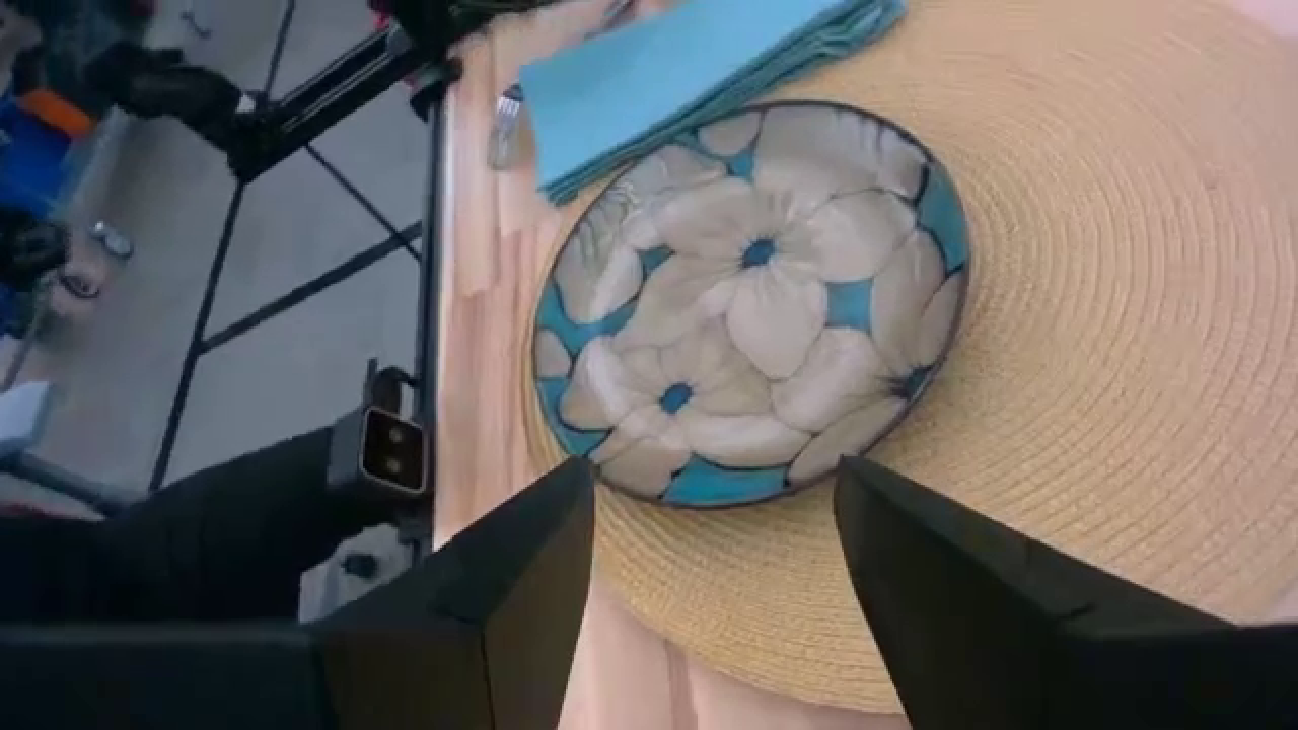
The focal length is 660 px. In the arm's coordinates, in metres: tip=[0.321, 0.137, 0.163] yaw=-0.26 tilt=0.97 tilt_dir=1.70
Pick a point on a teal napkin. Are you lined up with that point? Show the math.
Teal napkin: pixel (637, 84)
Going straight down, the gripper lands at: (908, 619)
Error right in the picture ≈ -0.103 m
Error up in the picture ≈ 0.328 m
Picture right, in the arm's axes = (cos(yaw), sin(yaw)) = (cos(-0.26), sin(-0.26)) = (0.966, -0.257)
Picture up, in the arm's axes = (-sin(yaw), cos(yaw)) = (0.257, 0.966)
Move = error right × picture right + error up × picture up = -0.103 × (0.966, -0.257) + 0.328 × (0.257, 0.966) = (-0.015, 0.343) m
New position = tip + move = (0.321, 0.137) + (-0.015, 0.343) = (0.306, 0.480) m
Length of the move = √((-0.015)² + 0.343²) = 0.343 m
Lined up (within 0.02 m)? 0.343 ≥ 0.02, so no
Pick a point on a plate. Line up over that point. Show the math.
Plate: pixel (755, 286)
Going straight down, the gripper lands at: (908, 619)
Error right in the picture ≈ -0.042 m
Error up in the picture ≈ 0.153 m
Picture right, in the arm's axes = (cos(yaw), sin(yaw)) = (cos(-0.26), sin(-0.26)) = (0.966, -0.257)
Picture up, in the arm's axes = (-sin(yaw), cos(yaw)) = (0.257, 0.966)
Move = error right × picture right + error up × picture up = -0.042 × (0.966, -0.257) + 0.153 × (0.257, 0.966) = (-0.001, 0.159) m
New position = tip + move = (0.321, 0.137) + (-0.001, 0.159) = (0.320, 0.296) m
Length of the move = √((-0.001)² + 0.159²) = 0.159 m
Lined up before moving (within 0.02 m)? 0.159 ≥ 0.02, so no
